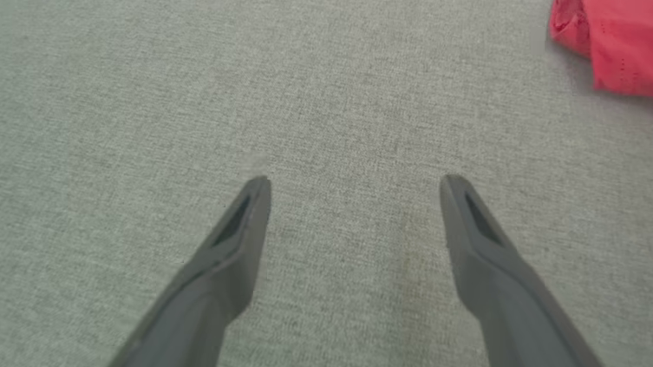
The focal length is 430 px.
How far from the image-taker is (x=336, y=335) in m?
0.136

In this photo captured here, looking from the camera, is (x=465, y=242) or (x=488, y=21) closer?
(x=465, y=242)

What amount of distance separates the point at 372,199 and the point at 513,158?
6.4cm

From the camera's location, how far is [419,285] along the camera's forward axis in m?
0.144

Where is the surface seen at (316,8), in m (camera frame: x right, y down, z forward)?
(-0.006, -0.101, 0.241)

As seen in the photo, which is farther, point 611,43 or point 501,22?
point 501,22

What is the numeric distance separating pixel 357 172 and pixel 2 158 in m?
0.146

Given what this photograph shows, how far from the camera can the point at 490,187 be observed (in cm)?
16.5

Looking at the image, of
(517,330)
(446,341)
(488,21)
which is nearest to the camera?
(517,330)

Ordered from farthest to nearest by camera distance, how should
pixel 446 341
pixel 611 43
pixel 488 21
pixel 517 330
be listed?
pixel 488 21, pixel 611 43, pixel 446 341, pixel 517 330

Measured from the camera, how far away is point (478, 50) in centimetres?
21.6

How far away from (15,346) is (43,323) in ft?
0.035

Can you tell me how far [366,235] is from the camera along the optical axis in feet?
0.507

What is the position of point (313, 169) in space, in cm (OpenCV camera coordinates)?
(-0.5, -0.5, 17.1)

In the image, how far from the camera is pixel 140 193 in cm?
16.5

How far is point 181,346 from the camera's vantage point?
0.068 m

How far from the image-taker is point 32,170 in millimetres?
172

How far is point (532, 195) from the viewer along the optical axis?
0.532 feet

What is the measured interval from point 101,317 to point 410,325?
0.102 metres

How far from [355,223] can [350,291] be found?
0.026 meters

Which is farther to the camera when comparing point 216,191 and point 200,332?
point 216,191

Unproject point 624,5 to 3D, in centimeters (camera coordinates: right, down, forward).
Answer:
(16.2, -9.7, 21.3)

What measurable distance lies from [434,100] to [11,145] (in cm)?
18.4
